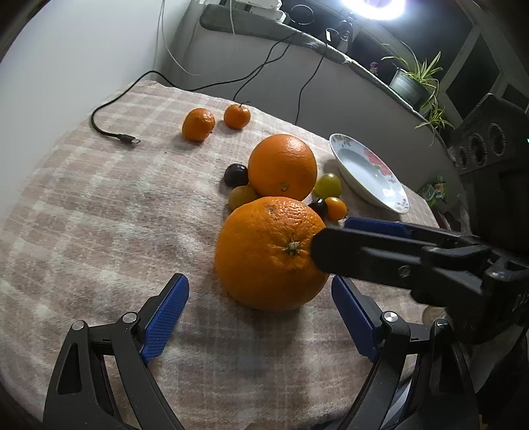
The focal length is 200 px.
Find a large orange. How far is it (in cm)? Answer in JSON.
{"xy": [265, 268], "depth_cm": 10.4}
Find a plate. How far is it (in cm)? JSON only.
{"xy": [366, 173], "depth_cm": 33.9}
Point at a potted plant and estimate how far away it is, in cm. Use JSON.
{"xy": [410, 85], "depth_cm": 47.0}
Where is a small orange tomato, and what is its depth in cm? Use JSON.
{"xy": [337, 209], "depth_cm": 21.4}
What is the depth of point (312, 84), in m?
0.50
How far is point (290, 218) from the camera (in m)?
0.11
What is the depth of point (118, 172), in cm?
15.2
